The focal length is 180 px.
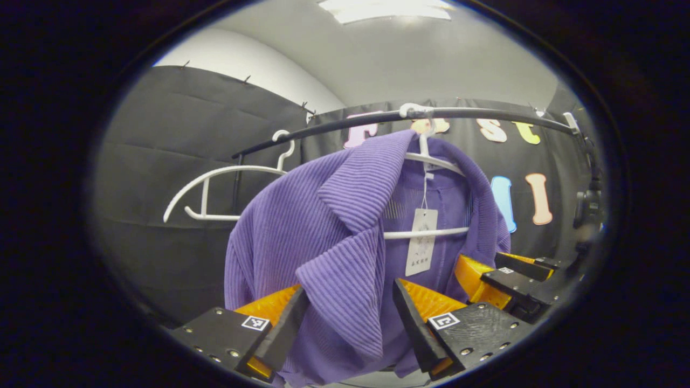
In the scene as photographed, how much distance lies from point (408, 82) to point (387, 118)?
2.615m

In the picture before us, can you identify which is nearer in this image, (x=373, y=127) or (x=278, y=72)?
(x=373, y=127)

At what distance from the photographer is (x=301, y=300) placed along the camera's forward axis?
0.329ft

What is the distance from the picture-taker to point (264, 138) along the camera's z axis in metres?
1.016

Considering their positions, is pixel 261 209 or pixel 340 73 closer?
pixel 261 209

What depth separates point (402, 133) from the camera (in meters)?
0.170

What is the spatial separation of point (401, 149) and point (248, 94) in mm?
1325

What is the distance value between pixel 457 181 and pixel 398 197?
102mm

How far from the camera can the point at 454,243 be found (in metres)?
0.203

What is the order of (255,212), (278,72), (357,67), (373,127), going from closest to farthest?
(255,212) < (373,127) < (278,72) < (357,67)

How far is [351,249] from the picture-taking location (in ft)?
0.303

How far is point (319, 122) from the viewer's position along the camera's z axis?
1.253 metres

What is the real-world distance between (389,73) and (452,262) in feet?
8.869

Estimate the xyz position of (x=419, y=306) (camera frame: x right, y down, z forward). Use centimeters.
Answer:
(4.7, 7.9, 8.0)

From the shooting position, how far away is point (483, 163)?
2.117ft

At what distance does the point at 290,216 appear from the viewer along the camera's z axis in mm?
140

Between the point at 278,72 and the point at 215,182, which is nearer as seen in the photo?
the point at 215,182

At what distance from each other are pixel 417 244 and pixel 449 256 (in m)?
0.069

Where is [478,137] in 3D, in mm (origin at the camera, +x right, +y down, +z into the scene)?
(748, -368, 689)

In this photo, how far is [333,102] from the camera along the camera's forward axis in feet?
7.635

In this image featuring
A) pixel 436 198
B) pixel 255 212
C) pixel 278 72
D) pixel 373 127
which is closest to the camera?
pixel 255 212

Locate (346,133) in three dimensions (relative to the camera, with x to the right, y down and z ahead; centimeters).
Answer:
(1.2, -47.8, 109.2)

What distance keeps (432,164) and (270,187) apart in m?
0.194
